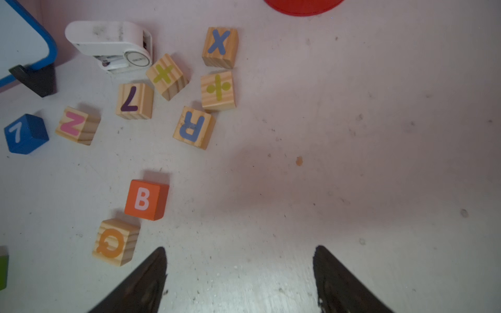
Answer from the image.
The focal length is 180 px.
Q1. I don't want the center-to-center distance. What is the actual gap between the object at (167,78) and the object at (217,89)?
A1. About 1.9 centimeters.

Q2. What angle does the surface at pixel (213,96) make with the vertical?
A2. About 87°.

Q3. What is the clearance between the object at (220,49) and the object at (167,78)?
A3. About 2.3 centimeters.

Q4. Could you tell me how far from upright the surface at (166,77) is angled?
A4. About 89°.

